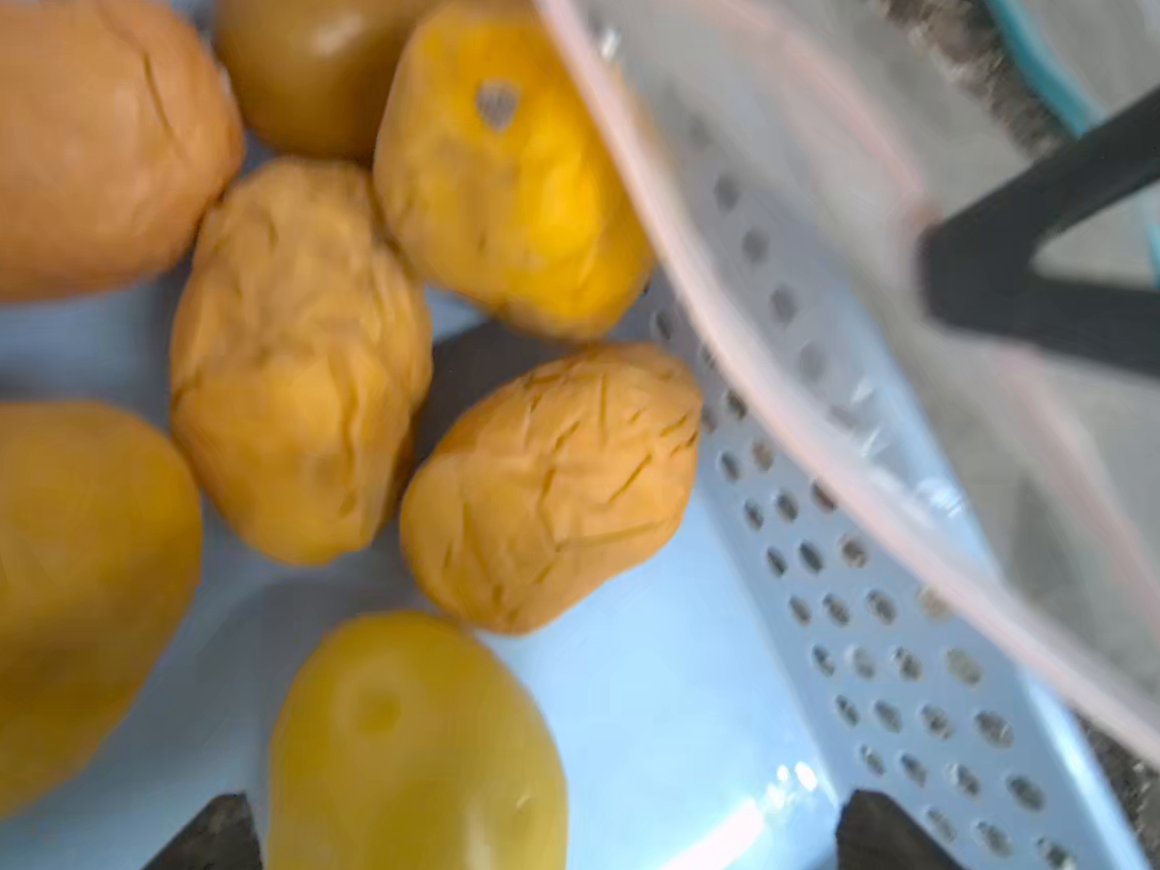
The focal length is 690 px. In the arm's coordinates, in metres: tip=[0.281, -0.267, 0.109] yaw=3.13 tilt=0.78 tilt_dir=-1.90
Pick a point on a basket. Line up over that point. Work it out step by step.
Basket: pixel (850, 627)
Spot straight below the gripper: (479, 770)
Error right in the picture ≈ 0.100 m
Error up in the picture ≈ 0.027 m
Picture right, in the arm's axes = (cos(yaw), sin(yaw)) = (cos(3.13), sin(3.13)) = (-1.000, 0.012)
Picture up, in the arm's axes = (-sin(yaw), cos(yaw)) = (-0.012, -1.000)
Move = error right × picture right + error up × picture up = 0.100 × (-1.000, 0.012) + 0.027 × (-0.012, -1.000) = (-0.100, -0.026) m
New position = tip + move = (0.281, -0.267) + (-0.100, -0.026) = (0.181, -0.293) m
Distance to move = √((-0.100)² + (-0.026)²) = 0.103 m
Lined up before moving (within 0.02 m)? 0.103 ≥ 0.02, so no
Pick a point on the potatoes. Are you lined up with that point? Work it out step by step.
Potatoes: pixel (1, 140)
Spot straight below the gripper: (479, 770)
Error right in the picture ≈ -0.099 m
Error up in the picture ≈ 0.112 m
Picture right, in the arm's axes = (cos(yaw), sin(yaw)) = (cos(3.13), sin(3.13)) = (-1.000, 0.012)
Picture up, in the arm's axes = (-sin(yaw), cos(yaw)) = (-0.012, -1.000)
Move = error right × picture right + error up × picture up = -0.099 × (-1.000, 0.012) + 0.112 × (-0.012, -1.000) = (0.098, -0.113) m
New position = tip + move = (0.281, -0.267) + (0.098, -0.113) = (0.379, -0.380) m
Distance to move = √(0.098² + (-0.113)²) = 0.150 m
Lined up (within 0.02 m)? 0.150 ≥ 0.02, so no
